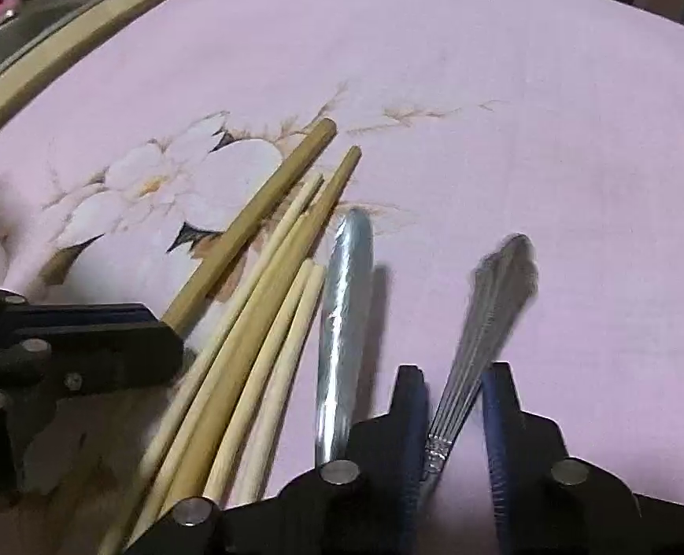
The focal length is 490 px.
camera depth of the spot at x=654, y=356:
4.7 inches
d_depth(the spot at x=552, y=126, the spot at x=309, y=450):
2.6 inches
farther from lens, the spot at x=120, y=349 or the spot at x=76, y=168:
the spot at x=76, y=168
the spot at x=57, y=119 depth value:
10.3 inches
